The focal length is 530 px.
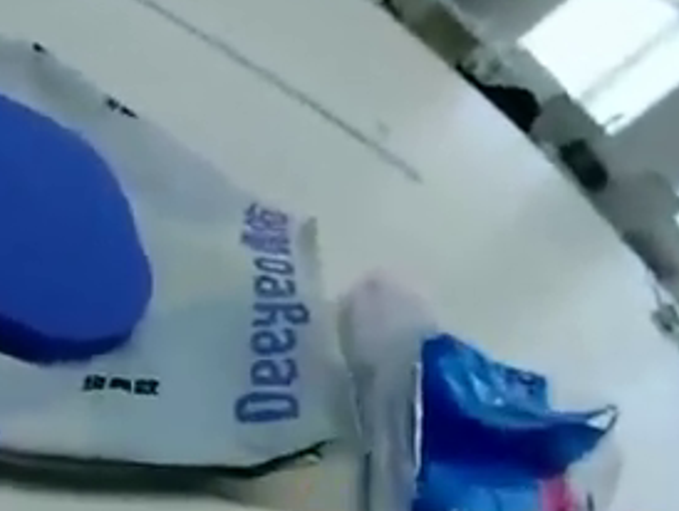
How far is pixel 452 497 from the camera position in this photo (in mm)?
161

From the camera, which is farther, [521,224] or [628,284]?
[628,284]

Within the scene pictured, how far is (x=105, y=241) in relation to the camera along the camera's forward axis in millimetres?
131

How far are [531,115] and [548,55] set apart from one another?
1694 mm

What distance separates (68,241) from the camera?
0.401ft

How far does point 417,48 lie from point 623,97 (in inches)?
109.56

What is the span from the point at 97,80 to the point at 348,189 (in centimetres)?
14.1

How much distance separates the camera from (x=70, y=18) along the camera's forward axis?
0.21m

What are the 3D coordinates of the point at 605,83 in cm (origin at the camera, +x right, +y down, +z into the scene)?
(171.6, -121.6, 308.4)

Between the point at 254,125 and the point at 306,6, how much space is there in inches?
11.89

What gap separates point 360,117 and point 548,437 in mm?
259

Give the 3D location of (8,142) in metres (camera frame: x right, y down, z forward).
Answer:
(-0.093, -0.034, 0.125)

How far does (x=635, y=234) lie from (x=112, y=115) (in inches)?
78.86

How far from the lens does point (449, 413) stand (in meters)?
0.16

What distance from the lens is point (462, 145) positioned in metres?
0.53

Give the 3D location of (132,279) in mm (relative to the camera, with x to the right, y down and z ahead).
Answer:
(-54, 5, 131)

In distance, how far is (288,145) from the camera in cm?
26.7

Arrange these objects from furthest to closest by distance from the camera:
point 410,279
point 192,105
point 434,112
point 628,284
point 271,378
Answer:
point 628,284 > point 434,112 > point 410,279 > point 192,105 > point 271,378

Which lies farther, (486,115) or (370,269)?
(486,115)

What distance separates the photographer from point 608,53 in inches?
125.17

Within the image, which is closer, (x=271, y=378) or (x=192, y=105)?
(x=271, y=378)

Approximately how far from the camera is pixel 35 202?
121mm

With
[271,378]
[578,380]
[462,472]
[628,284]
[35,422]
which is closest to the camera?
[35,422]
